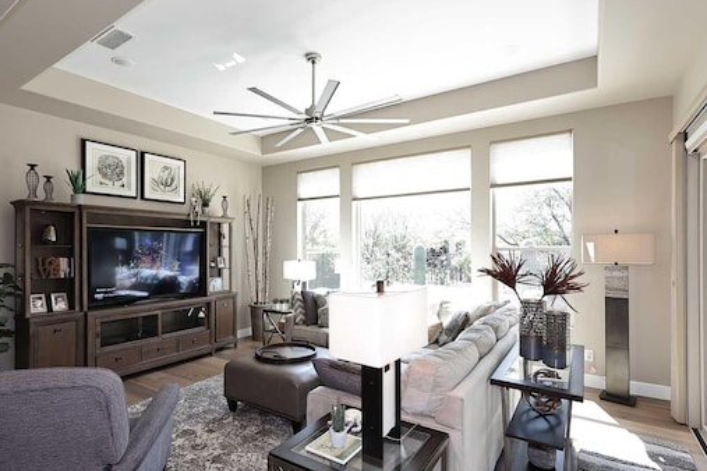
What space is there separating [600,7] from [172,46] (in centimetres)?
316

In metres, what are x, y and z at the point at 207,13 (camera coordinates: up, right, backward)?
(1.63, -1.09, -2.83)

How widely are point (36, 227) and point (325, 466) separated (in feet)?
13.0

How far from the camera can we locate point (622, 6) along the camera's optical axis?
2398mm

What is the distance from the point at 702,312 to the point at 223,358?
486 centimetres

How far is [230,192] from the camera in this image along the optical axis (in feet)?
19.7

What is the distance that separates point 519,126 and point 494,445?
349 centimetres

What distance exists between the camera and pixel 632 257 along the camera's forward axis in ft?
11.6

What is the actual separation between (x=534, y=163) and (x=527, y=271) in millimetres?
1212

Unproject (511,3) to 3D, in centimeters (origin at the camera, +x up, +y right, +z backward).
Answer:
(164, 110, -286)

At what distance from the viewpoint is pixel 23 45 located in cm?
259

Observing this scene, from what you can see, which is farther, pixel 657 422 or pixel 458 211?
pixel 458 211

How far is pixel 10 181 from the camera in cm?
366

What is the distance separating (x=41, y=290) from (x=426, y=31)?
173 inches

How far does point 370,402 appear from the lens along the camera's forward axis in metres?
1.58

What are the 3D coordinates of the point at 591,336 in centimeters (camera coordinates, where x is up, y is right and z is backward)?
(-106, 246, -415)

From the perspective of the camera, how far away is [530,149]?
455 cm

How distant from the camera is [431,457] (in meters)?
1.59

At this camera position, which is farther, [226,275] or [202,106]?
[226,275]

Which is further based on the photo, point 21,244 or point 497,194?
point 497,194

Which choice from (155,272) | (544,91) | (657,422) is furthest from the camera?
(155,272)

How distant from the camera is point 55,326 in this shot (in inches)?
139

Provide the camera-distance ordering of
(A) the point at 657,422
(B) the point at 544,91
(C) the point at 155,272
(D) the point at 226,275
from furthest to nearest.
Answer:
(D) the point at 226,275
(C) the point at 155,272
(B) the point at 544,91
(A) the point at 657,422
